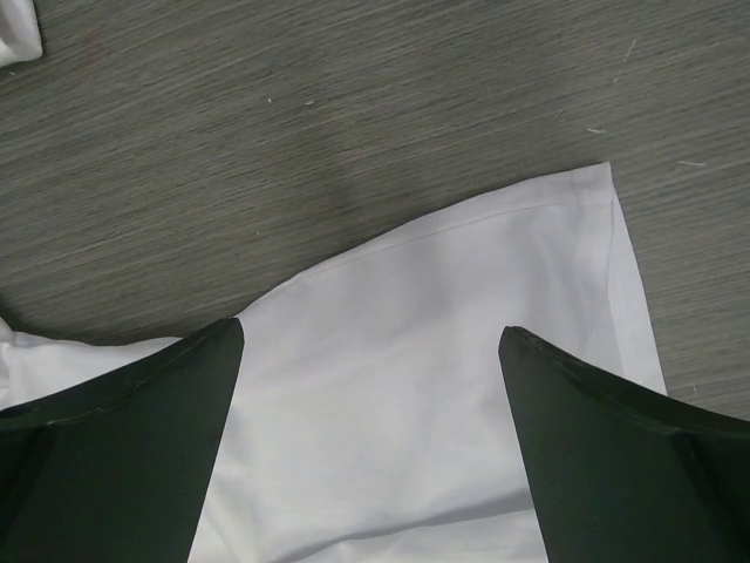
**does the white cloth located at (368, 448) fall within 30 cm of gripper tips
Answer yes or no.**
Yes.

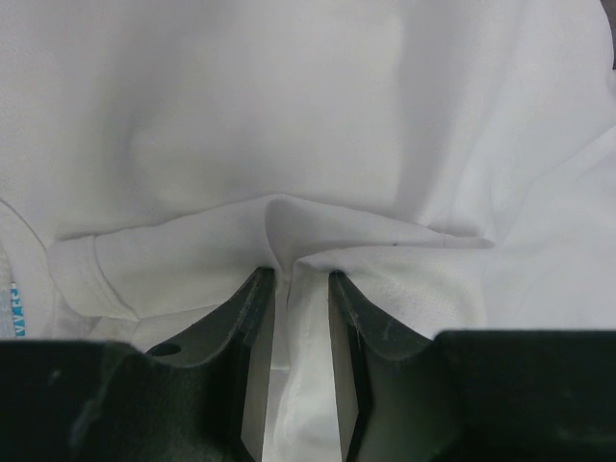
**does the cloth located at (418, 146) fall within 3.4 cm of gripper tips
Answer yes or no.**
No.

